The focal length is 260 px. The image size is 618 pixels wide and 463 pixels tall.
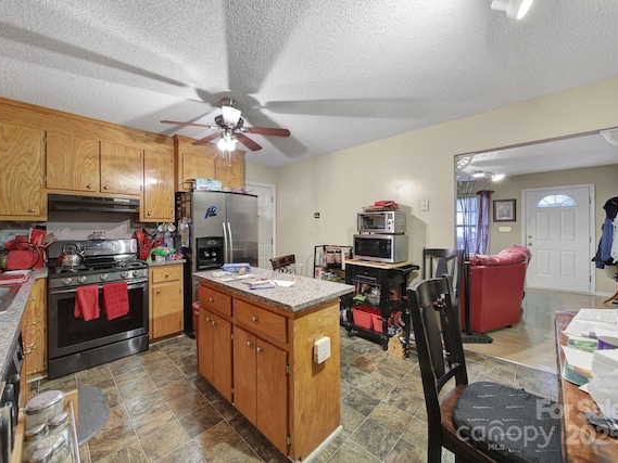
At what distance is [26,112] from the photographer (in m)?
2.33

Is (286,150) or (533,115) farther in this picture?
(286,150)

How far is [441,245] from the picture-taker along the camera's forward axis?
9.84ft

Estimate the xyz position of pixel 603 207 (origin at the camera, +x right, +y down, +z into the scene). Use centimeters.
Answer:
(503, -41, 467)

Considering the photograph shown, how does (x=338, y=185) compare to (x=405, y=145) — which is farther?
(x=338, y=185)

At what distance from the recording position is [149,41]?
159cm

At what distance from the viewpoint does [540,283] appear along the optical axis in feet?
18.0

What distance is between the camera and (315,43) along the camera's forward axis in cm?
164

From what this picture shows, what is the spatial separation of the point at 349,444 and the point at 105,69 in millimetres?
2978

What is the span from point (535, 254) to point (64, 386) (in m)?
7.44

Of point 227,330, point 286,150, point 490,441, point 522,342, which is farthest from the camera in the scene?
point 286,150

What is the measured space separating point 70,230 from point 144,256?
2.53 feet

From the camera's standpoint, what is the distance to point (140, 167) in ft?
9.84

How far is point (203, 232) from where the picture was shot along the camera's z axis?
10.3 ft

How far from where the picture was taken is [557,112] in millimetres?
2320

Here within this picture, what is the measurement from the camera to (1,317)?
1.17 m

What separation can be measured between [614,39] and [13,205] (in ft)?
15.4

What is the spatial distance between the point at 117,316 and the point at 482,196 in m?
6.84

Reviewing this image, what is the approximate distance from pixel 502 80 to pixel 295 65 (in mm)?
1626

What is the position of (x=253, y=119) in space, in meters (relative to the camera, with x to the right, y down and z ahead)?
(-0.58, -1.17, 2.72)

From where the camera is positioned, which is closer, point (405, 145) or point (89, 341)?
point (89, 341)

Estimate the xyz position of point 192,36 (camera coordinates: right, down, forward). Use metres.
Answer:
(-0.70, -1.17, 1.56)

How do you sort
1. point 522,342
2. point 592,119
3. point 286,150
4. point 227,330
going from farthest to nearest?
point 286,150 → point 522,342 → point 592,119 → point 227,330
